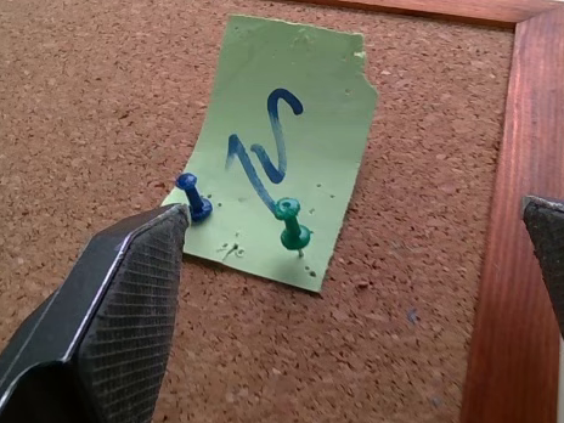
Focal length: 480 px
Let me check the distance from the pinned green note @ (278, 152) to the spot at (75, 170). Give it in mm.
Around 62 millimeters
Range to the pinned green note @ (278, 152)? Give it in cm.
Around 14.1 centimeters
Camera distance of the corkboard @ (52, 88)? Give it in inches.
Around 6.7 inches
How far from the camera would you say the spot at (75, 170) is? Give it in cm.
Around 14.6 centimeters
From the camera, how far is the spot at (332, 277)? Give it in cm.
Around 11.7 centimeters
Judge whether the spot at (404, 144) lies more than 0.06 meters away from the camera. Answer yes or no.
Yes
